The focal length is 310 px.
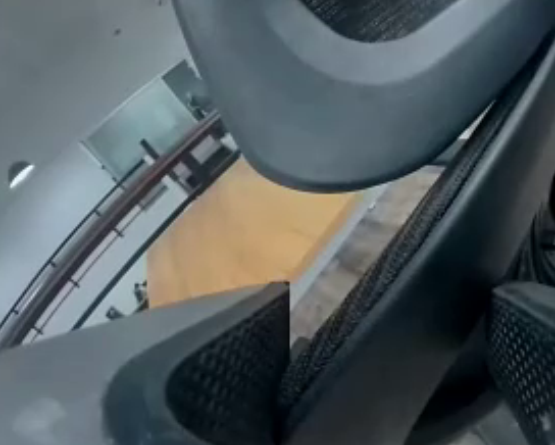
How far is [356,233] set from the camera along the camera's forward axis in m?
1.779

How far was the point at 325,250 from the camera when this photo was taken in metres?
0.659

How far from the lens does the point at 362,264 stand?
1590mm

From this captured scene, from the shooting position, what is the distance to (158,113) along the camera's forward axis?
22.997ft

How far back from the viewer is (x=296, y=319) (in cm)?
168.2

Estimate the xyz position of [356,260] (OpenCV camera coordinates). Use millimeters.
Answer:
(404, 210, 1638)

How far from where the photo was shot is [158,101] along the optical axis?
6.974 m

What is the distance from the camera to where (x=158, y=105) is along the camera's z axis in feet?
22.949

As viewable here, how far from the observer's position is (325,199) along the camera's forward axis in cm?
73.6

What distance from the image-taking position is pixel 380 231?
165.0 cm
